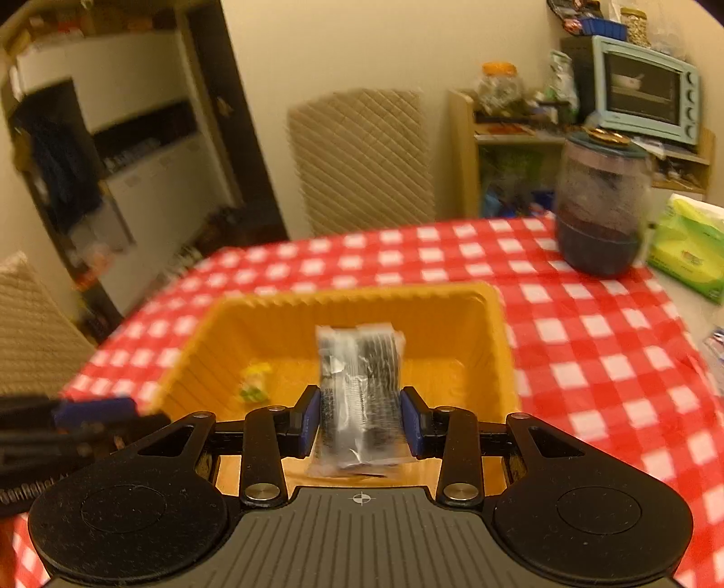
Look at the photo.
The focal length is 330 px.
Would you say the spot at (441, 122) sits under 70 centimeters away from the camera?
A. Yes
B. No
B.
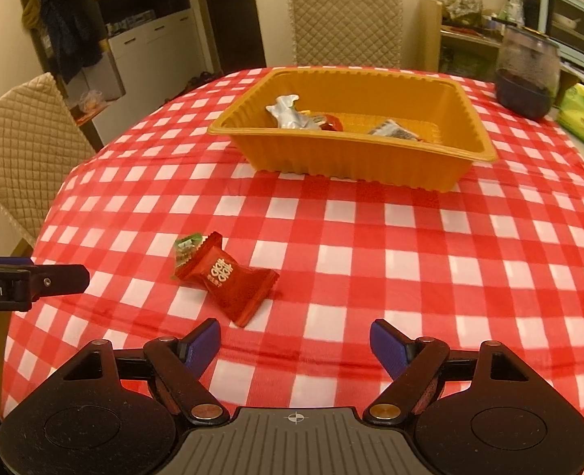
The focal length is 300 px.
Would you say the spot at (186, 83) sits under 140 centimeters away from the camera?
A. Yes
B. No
B.
